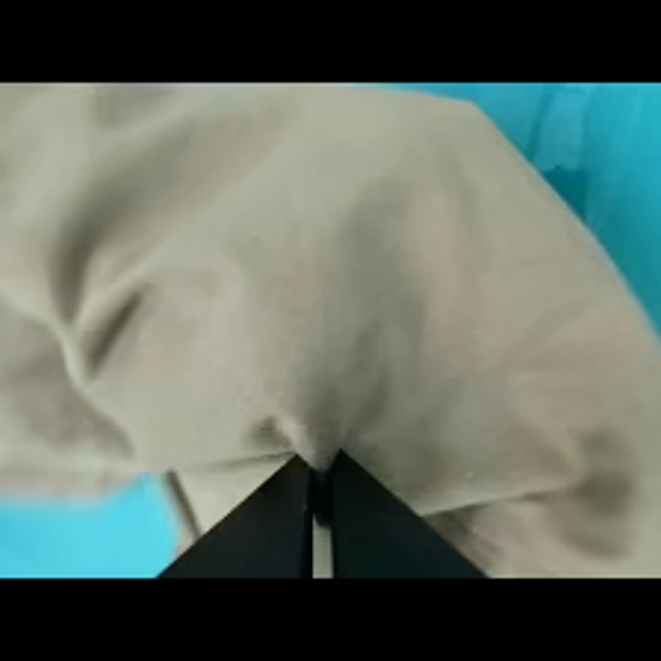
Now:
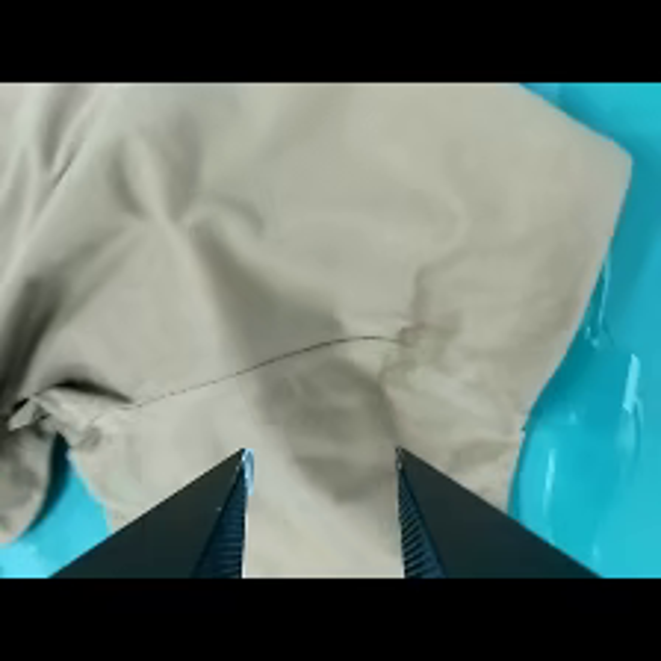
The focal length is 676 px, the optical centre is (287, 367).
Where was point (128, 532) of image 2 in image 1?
on the gripper
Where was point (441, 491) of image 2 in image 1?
on the gripper
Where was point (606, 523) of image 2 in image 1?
out of view
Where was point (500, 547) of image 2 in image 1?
on the gripper
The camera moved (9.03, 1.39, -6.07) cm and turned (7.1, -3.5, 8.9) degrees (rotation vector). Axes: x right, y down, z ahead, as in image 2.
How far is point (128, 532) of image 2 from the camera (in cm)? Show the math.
Same point in image 1: it moves with the camera, so can't triangulate
Estimated depth ≈ 12.1 cm
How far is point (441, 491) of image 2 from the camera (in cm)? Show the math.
Same point in image 1: it moves with the camera, so can't triangulate
Estimated depth ≈ 13.9 cm
